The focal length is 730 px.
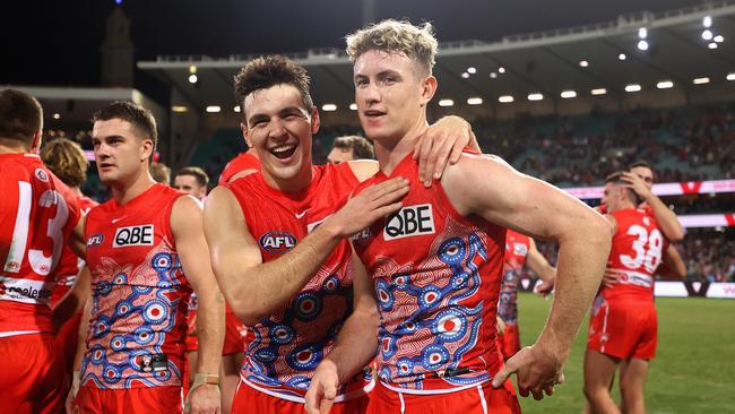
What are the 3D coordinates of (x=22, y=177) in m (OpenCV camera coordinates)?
(-1.91, -0.17, 4.07)

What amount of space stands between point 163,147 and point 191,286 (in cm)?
4245

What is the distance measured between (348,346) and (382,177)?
73cm

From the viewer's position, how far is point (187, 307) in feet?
13.8

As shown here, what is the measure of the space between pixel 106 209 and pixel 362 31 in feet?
6.63

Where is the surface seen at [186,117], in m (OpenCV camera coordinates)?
(-11.62, -5.76, 47.03)

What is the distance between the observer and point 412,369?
8.98 ft

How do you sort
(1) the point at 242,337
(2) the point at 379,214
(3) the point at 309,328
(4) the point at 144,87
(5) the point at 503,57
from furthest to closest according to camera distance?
(4) the point at 144,87, (5) the point at 503,57, (1) the point at 242,337, (3) the point at 309,328, (2) the point at 379,214

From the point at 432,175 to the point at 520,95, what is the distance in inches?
1672

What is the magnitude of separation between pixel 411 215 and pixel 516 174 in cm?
43

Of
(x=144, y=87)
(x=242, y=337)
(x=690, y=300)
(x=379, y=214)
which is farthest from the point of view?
(x=144, y=87)

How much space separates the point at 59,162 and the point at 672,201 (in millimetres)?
36387

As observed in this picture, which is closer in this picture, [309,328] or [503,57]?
[309,328]

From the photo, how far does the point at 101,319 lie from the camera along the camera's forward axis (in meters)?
3.93

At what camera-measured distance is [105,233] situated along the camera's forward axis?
4.05 m

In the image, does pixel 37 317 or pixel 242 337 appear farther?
pixel 242 337

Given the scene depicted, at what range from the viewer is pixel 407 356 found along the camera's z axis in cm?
276

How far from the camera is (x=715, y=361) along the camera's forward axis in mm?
12398

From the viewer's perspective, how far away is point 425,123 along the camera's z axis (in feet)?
10.0

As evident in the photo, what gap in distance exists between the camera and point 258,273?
2.88 m

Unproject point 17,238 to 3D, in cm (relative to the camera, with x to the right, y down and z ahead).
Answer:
(-191, 17, 401)

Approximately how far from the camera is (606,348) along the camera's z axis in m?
7.38

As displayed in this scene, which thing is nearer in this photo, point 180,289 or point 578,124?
point 180,289
